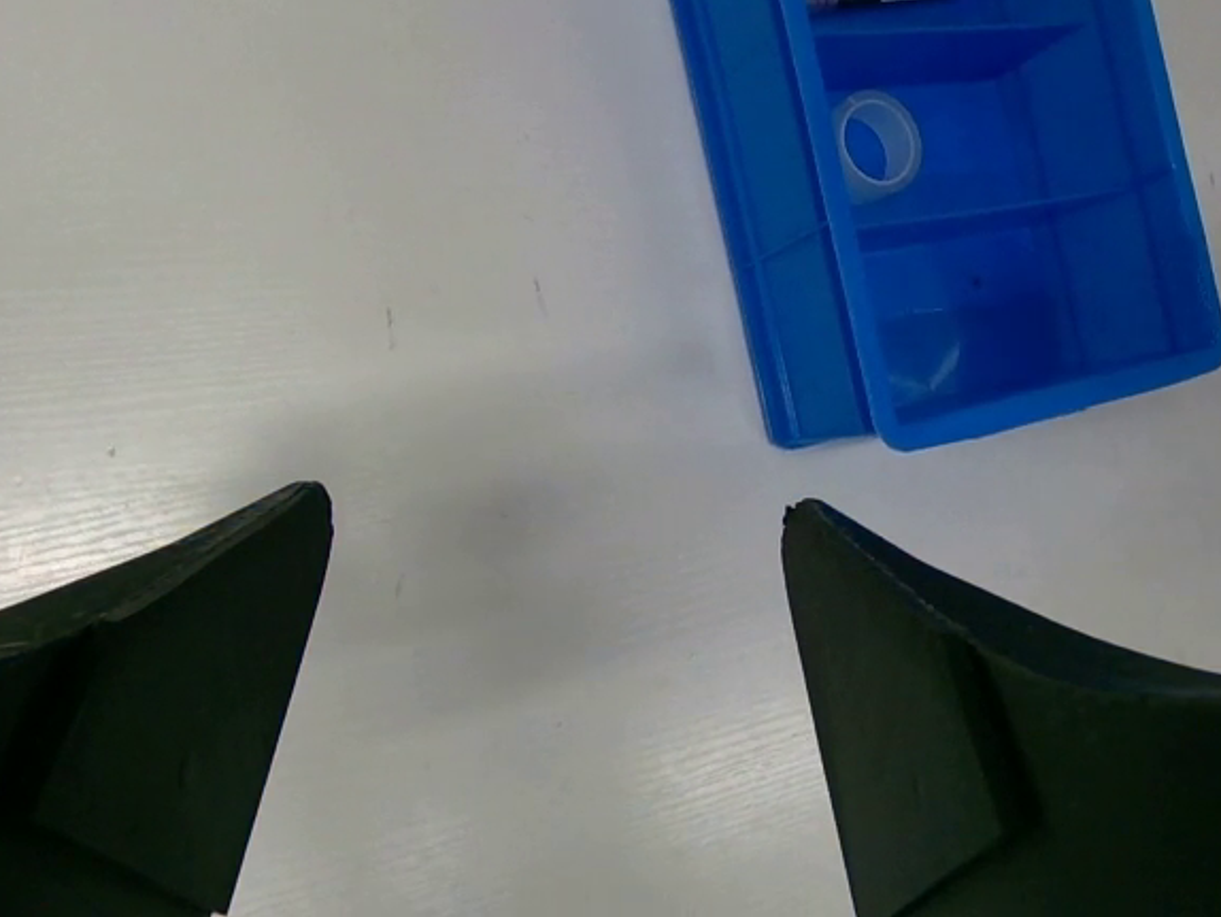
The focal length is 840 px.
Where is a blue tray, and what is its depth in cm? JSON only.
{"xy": [1032, 286], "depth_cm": 43.7}
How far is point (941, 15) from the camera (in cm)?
43.2
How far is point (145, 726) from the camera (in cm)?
9.0
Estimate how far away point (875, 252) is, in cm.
40.9
